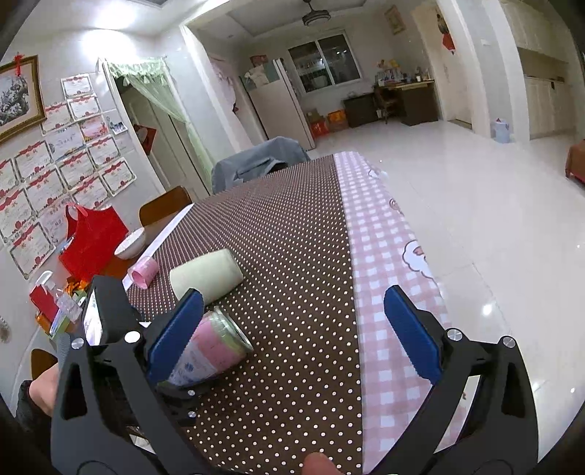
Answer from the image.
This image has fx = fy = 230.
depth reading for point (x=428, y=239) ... 117 centimeters
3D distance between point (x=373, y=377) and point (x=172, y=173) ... 263 centimeters
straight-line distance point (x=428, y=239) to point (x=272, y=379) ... 127 centimeters
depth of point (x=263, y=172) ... 104 centimeters
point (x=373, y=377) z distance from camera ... 17 centimeters
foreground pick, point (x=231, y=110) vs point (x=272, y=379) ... Point (x=272, y=379)
